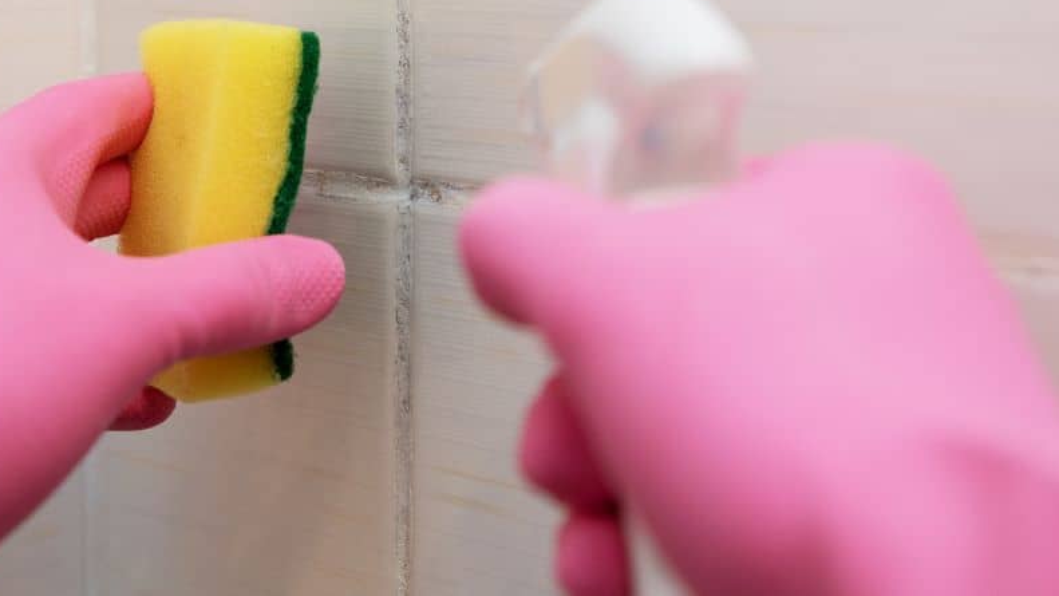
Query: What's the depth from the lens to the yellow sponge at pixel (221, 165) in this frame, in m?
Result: 0.457 m
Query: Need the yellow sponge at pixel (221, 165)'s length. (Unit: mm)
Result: 90 mm
